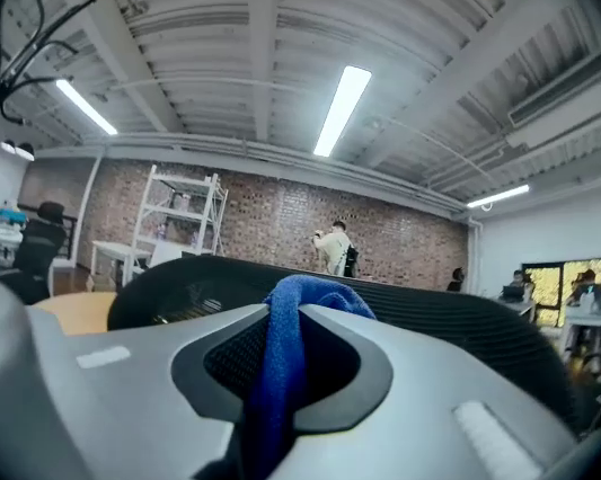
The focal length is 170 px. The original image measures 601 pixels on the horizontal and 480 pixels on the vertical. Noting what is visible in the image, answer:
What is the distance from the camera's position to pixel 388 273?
9.431ft

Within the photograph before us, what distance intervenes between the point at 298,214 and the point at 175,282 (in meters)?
2.590

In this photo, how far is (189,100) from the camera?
1.623 metres

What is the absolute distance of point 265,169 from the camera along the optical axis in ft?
8.547

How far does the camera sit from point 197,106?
1748 mm

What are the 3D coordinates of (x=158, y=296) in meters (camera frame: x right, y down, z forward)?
(-0.128, 0.056, 0.124)

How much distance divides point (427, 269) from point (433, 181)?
5.588ft

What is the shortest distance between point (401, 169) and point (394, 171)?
6.06 inches

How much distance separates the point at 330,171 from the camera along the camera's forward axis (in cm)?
254.3

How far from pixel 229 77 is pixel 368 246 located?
3.146 m

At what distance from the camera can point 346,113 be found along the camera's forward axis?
1.182 meters

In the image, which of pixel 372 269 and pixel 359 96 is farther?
pixel 372 269

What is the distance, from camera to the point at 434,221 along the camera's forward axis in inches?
124.65

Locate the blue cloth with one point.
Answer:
(282,376)

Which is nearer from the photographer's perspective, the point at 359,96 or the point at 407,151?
the point at 359,96

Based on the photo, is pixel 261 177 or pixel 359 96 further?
pixel 261 177

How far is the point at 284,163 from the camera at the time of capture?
265.6 cm

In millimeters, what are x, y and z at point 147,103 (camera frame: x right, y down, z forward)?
(-1931, -1692, 1235)
